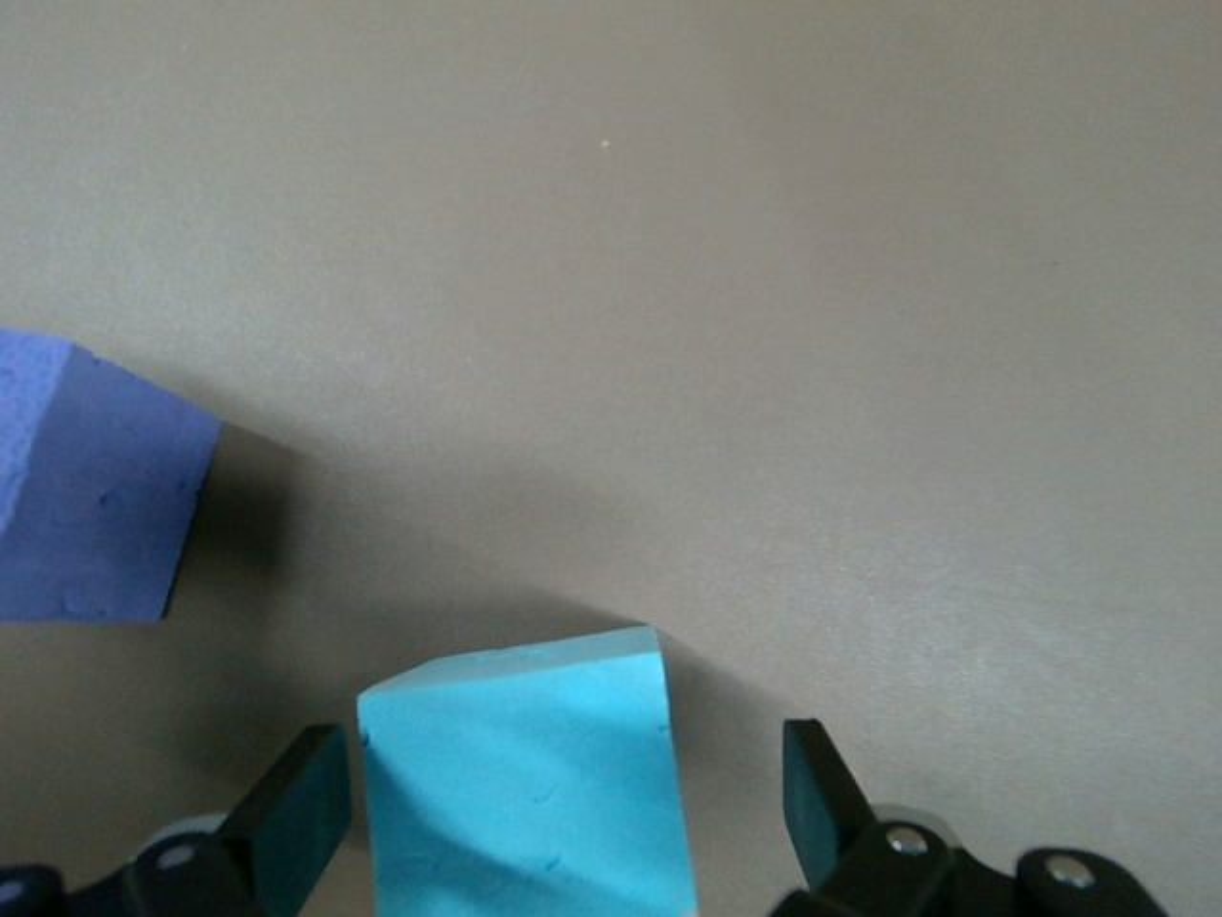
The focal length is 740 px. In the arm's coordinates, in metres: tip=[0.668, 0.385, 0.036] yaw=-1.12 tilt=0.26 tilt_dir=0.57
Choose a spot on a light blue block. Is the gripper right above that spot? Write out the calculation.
Light blue block: pixel (527, 774)
Spot straight below the gripper: (566, 730)
Error right in the picture ≈ -0.005 m
Error up in the picture ≈ -0.004 m
Picture right, in the arm's axes = (cos(yaw), sin(yaw)) = (cos(-1.12), sin(-1.12)) = (0.436, -0.900)
Picture up, in the arm's axes = (-sin(yaw), cos(yaw)) = (0.900, 0.436)
Move = error right × picture right + error up × picture up = -0.005 × (0.436, -0.900) + (-0.004) × (0.900, 0.436) = (-0.006, 0.003) m
Goal = tip + move = (0.668, 0.385) + (-0.006, 0.003) = (0.662, 0.388) m
Distance to move = √((-0.006)² + 0.003²) = 0.007 m
Lined up (within 0.02 m)? 0.007 < 0.02, so yes
